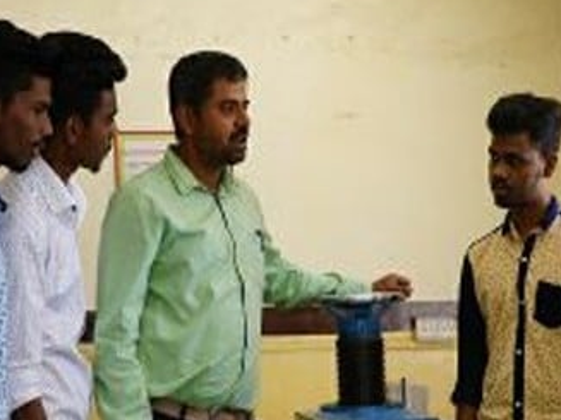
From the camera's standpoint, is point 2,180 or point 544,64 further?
point 544,64

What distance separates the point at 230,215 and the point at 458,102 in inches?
77.4

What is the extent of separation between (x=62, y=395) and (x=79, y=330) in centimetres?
13

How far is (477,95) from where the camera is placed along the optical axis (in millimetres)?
4028

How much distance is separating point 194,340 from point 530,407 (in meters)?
0.69

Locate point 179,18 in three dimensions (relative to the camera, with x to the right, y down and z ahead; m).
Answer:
(-0.36, -0.67, 3.83)

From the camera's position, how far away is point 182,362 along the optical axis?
2.12 meters

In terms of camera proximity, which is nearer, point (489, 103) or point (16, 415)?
point (16, 415)

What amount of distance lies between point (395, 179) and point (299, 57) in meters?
0.56

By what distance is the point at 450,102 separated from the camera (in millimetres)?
4014

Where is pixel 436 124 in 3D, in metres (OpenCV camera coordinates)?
(0.57, -0.31, 4.00)

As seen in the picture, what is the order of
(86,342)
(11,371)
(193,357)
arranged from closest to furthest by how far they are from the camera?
(11,371) < (193,357) < (86,342)

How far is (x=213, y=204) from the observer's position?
222 centimetres

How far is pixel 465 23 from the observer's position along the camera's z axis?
404 centimetres

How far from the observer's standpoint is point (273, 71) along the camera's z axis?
389 cm

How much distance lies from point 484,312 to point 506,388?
0.57 ft

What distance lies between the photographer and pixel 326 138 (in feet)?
12.9

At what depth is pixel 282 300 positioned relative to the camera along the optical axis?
242cm

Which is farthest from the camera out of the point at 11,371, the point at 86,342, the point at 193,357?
the point at 86,342

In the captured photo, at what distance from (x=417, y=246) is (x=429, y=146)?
0.37 m

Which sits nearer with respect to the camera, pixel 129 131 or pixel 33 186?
pixel 33 186

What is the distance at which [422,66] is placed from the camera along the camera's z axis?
4000mm

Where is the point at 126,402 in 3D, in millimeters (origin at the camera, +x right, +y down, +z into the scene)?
(-291, 362, 2013)
